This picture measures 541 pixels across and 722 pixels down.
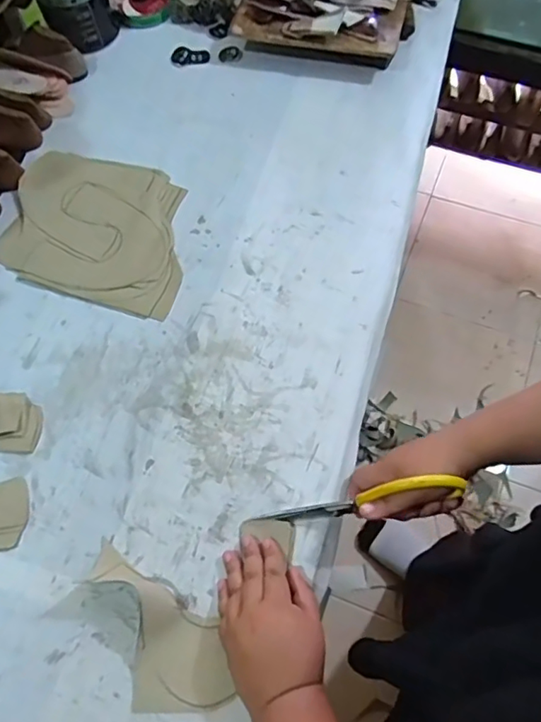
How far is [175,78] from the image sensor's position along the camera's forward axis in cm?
90.0

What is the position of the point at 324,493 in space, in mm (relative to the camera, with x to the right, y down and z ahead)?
(57, 139, 575)

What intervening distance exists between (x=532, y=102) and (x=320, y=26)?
2.403 feet

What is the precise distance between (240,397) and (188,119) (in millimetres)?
481

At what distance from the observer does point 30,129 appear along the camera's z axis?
2.706 ft

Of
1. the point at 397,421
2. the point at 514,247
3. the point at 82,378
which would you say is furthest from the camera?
the point at 514,247

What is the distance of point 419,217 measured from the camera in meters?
1.722

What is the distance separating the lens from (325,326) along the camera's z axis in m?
0.676

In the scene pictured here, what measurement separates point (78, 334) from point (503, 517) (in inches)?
42.79

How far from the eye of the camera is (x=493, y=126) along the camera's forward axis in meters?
1.360

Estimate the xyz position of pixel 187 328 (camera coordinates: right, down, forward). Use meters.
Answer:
(-0.103, -0.040, 0.692)

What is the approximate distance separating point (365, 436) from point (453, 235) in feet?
2.426

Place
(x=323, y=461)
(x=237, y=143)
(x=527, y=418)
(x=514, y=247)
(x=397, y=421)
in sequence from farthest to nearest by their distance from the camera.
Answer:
(x=514, y=247)
(x=397, y=421)
(x=237, y=143)
(x=323, y=461)
(x=527, y=418)

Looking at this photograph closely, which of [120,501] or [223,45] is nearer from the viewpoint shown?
[120,501]

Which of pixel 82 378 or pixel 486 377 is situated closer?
pixel 82 378

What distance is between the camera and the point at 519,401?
1.639ft

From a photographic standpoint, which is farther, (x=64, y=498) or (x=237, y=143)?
(x=237, y=143)

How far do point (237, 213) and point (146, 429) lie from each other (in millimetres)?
325

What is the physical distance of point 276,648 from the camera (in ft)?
1.564

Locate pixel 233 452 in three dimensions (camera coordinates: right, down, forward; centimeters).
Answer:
(-4.1, 10.2, 61.7)

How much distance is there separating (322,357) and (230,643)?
320 millimetres

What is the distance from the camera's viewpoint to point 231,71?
2.926ft

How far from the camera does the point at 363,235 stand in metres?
0.731
